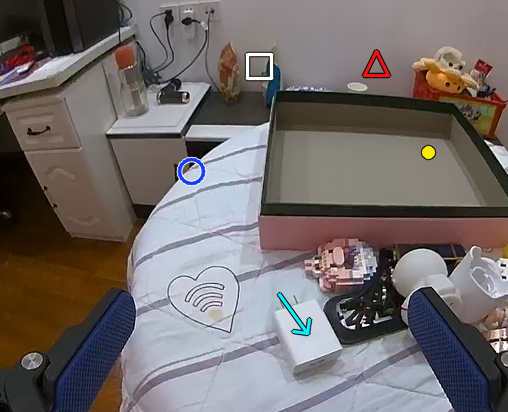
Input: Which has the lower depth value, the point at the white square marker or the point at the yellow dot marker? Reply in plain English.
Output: It looks like the point at the yellow dot marker is nearer.
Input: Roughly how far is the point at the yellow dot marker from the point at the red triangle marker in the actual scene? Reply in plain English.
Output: roughly 35.9 inches
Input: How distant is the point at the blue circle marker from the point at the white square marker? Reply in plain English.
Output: Around 38.4 inches, point to point.
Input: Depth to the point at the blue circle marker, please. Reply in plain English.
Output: Roughly 16.6 inches from the viewpoint.
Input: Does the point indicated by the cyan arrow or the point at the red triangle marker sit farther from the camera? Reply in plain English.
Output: That would be the point at the red triangle marker.
